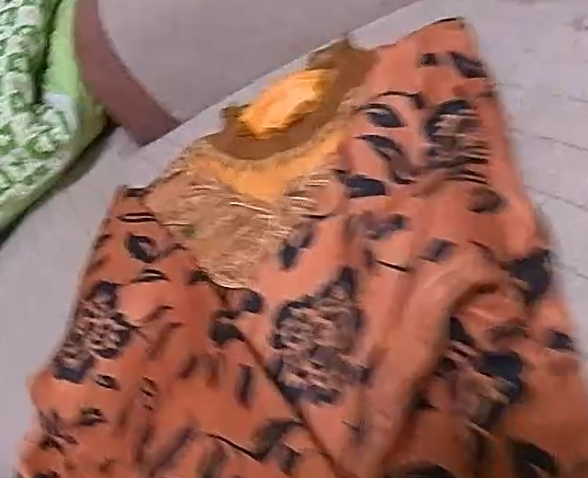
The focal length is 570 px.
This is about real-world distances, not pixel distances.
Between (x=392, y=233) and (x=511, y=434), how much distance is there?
12.4 cm

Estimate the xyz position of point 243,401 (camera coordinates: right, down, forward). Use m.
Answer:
(-0.026, 0.081, 0.278)

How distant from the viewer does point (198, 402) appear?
0.971 ft

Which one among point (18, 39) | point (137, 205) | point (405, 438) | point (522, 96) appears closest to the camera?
point (405, 438)

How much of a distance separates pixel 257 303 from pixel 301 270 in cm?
3.2

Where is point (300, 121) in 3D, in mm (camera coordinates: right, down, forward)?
(4, -89, 427)

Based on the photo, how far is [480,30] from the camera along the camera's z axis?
394mm

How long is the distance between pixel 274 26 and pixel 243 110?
133 millimetres

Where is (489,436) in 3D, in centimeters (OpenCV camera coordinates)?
(7.4, 7.3, 19.8)

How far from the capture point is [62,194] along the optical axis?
0.712 metres

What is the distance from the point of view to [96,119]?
690mm

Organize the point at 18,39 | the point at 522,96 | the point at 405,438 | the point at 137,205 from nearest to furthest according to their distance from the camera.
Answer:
the point at 405,438, the point at 522,96, the point at 137,205, the point at 18,39

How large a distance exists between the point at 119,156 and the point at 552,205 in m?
0.542

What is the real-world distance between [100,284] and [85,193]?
0.287 m

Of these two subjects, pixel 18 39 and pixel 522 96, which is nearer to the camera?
pixel 522 96

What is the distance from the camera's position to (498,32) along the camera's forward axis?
0.379m

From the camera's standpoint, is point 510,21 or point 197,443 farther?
point 510,21

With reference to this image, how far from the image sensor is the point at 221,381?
0.968ft

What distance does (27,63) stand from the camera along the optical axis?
68.0 cm

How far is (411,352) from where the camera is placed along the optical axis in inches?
9.40

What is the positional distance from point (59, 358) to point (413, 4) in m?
0.435

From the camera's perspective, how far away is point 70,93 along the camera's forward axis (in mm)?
669

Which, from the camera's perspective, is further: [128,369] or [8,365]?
[8,365]
